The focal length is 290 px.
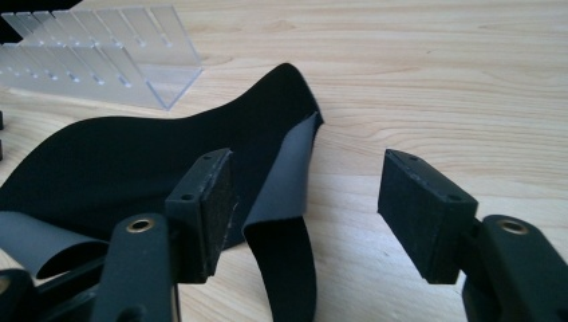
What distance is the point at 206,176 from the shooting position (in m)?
0.08

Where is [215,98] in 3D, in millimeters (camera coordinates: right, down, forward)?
(-63, -57, 270)

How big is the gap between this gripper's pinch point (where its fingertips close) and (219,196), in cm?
3.8

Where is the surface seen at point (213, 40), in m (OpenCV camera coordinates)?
(-0.081, -0.139, 0.337)

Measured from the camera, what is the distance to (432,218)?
76 millimetres

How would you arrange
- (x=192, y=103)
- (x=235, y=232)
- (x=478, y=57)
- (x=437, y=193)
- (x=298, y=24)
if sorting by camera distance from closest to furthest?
1. (x=437, y=193)
2. (x=235, y=232)
3. (x=478, y=57)
4. (x=192, y=103)
5. (x=298, y=24)

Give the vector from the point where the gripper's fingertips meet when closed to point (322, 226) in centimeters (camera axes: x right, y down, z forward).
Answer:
(1.4, 3.3, 6.2)

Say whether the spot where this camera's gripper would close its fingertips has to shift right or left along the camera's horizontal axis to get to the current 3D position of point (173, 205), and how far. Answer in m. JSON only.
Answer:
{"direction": "left", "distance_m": 0.036}

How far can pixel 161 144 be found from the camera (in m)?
0.24

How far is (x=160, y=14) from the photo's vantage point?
0.873 ft

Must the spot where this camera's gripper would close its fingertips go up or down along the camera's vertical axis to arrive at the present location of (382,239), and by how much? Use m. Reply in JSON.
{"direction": "down", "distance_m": 0.037}

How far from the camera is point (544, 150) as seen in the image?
17.0 cm

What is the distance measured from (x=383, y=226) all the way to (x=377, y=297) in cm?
3.9

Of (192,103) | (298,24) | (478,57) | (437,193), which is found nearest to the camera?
(437,193)

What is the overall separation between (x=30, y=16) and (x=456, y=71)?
0.47 meters

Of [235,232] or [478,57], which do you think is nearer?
[235,232]

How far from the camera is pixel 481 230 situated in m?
0.07

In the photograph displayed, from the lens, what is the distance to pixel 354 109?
0.22 m

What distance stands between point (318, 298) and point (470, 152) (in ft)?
0.42

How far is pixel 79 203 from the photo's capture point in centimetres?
22.5

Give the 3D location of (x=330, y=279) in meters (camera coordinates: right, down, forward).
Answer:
(0.025, 0.064, 0.156)

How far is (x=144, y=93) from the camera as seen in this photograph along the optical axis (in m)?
0.26

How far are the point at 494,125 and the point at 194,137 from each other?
0.712 feet

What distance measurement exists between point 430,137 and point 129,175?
22.5cm

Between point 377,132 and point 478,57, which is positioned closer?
point 377,132

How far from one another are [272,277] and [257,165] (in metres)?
0.08

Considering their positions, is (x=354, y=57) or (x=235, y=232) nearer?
(x=235, y=232)
